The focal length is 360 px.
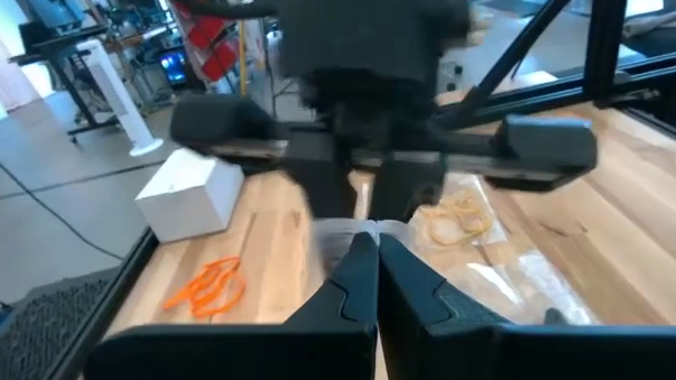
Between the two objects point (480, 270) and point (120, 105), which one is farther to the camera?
point (120, 105)

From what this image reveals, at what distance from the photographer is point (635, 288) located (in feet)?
1.00

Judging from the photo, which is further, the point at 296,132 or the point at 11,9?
the point at 11,9

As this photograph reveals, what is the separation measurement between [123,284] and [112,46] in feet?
12.73

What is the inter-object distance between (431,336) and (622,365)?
27 millimetres

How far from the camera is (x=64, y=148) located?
12.220 ft

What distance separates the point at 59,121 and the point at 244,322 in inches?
213.55

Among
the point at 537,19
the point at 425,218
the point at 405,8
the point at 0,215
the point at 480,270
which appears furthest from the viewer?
the point at 0,215

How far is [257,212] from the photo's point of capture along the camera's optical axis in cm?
54.7

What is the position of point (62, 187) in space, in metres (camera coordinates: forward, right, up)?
(2.848, -2.159, 0.017)

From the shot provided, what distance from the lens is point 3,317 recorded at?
61.77 inches

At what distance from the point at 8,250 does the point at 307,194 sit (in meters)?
2.83

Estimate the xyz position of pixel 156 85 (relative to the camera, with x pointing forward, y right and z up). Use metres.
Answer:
(3.929, -1.961, 1.127)

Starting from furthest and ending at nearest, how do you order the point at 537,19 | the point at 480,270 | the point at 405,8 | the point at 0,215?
1. the point at 0,215
2. the point at 537,19
3. the point at 480,270
4. the point at 405,8

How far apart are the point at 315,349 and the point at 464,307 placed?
0.124 feet

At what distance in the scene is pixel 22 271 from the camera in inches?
76.77

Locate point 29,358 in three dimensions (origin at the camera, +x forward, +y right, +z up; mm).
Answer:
(612, -517, -282)

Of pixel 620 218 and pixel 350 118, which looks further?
pixel 620 218

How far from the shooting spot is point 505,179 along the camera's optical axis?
0.17 metres

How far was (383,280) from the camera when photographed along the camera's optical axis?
0.280 ft

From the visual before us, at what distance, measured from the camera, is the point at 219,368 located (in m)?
0.04

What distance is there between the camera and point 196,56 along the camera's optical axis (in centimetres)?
347.0
